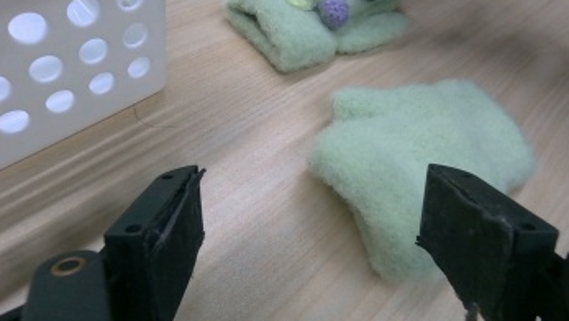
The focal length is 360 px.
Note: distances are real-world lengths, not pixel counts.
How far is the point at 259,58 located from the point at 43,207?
0.384 feet

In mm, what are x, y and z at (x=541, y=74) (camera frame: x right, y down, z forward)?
(173, -58, 237)

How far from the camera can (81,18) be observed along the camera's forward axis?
0.333 ft

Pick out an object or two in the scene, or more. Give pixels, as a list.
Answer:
- plain mitten [420, 158]

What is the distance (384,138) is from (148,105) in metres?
0.100

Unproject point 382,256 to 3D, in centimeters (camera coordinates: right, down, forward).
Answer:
(3.4, 3.3, 12.3)

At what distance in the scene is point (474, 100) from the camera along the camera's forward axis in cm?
17.4

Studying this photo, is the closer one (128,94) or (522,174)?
(128,94)

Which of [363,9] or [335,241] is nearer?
[335,241]

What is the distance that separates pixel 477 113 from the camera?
0.555 ft

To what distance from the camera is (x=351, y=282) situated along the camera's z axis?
132 mm

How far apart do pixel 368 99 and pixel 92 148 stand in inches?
4.54

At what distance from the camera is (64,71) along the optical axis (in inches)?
4.37

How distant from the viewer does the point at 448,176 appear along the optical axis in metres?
0.087

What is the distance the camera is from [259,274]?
0.412 ft

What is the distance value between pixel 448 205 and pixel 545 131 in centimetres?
16.7

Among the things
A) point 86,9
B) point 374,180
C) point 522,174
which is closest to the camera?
point 86,9

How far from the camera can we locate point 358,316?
12.5cm
